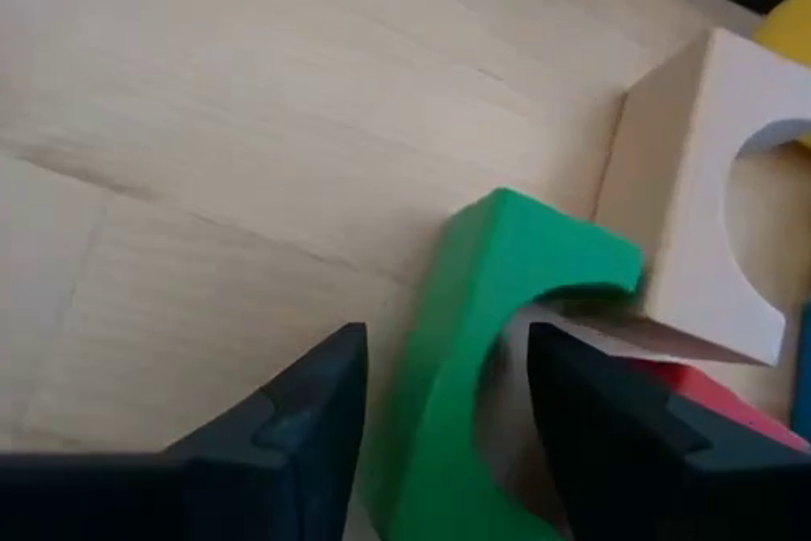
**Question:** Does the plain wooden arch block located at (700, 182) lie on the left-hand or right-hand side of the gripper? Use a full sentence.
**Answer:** To reach the plain wooden arch block located at (700, 182), the hand has to go right.

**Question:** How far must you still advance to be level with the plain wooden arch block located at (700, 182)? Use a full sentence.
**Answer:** Ignoring sideways offset, the plain wooden arch block located at (700, 182) is ahead of the fingertips along the approach axis by 0.010 meters.

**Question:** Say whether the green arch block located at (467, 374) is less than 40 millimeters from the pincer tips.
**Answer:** yep

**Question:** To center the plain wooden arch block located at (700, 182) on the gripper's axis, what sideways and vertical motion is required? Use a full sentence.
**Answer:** To line the gripper up with the plain wooden arch block located at (700, 182) in its own frame, it should move 0.051 meters to the right and 0.033 meters up.

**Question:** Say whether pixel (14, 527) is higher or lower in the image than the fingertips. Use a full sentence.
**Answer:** Pixel (14, 527) is lower in the image.

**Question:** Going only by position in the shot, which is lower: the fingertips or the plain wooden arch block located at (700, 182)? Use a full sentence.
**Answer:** The fingertips are lower in the shot.

